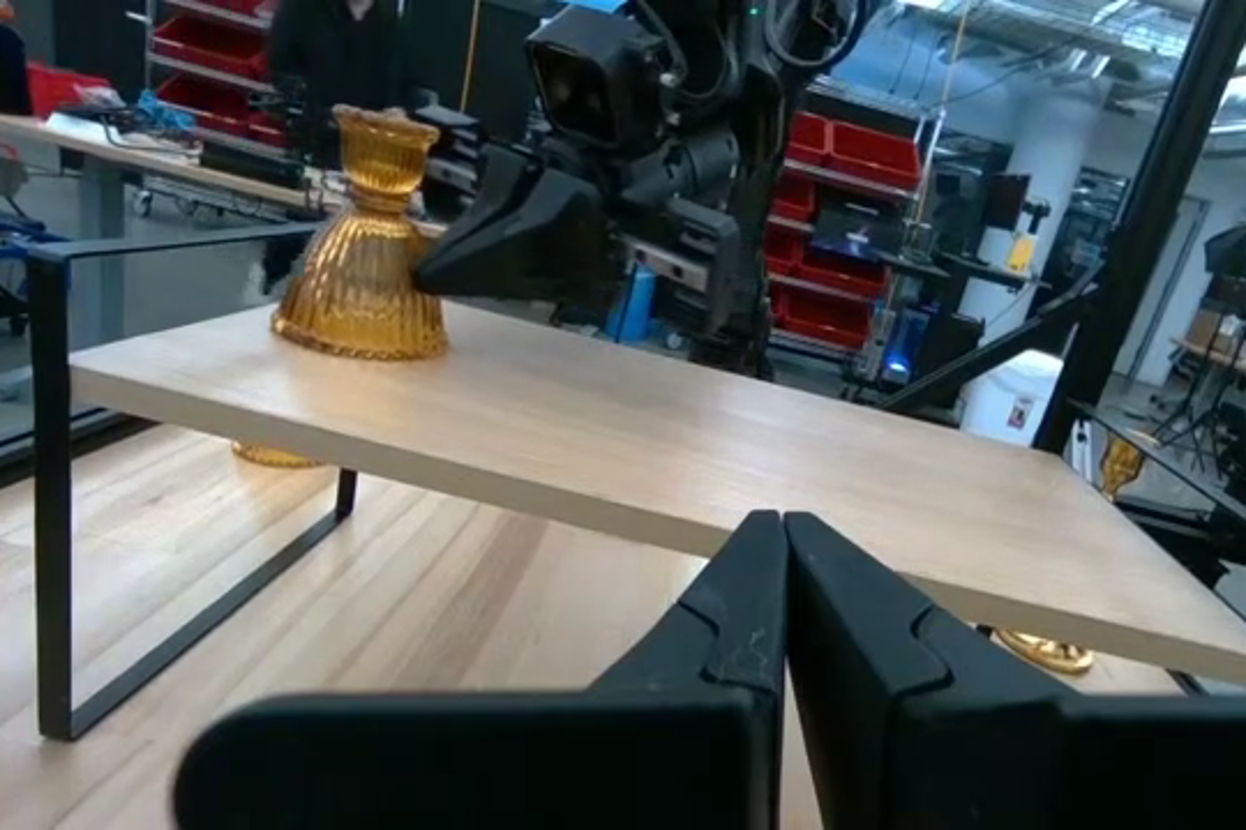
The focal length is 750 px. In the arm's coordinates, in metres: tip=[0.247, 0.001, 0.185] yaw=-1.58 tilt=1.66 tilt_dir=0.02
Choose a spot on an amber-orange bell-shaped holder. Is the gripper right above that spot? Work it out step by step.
Amber-orange bell-shaped holder: pixel (354, 312)
Going straight down, the gripper lands: below the image
Gap right in the image ≈ -0.152 m
Gap up in the image ≈ 0.192 m
Image right, in the arm's axes = (cos(yaw), sin(yaw)) = (cos(-1.58), sin(-1.58)) = (-0.009, -1.000)
Image up, in the arm's axes = (-sin(yaw), cos(yaw)) = (1.000, -0.009)
Move = gap right × image right + gap up × image up = -0.152 × (-0.009, -1.000) + 0.192 × (1.000, -0.009) = (0.193, 0.150) m
Target = tip + move = (0.247, 0.001) + (0.193, 0.150) = (0.440, 0.151) m
Length of the move = √(0.193² + 0.150²) = 0.244 m
Lined up (within 0.02 m)? 0.244 ≥ 0.02, so no
